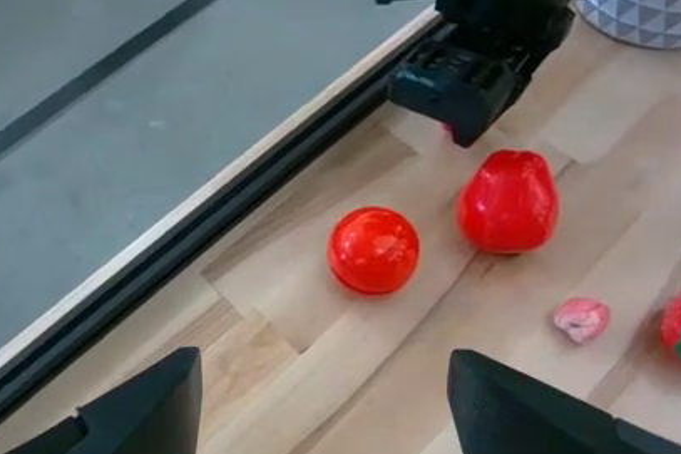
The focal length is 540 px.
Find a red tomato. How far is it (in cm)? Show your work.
Location: (373, 250)
Opposite edges: (328, 251), (419, 251)
Apparent span = 419 - 328 = 91 px
Physical span ~ 5.3 cm
Distance = focal length * physical span / apparent span = 540 * 5.3 / 91 = 31.5 cm
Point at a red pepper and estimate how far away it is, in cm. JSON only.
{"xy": [507, 203], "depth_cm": 31.0}
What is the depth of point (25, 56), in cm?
168.8
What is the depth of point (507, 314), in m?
0.331
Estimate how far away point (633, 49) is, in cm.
40.7
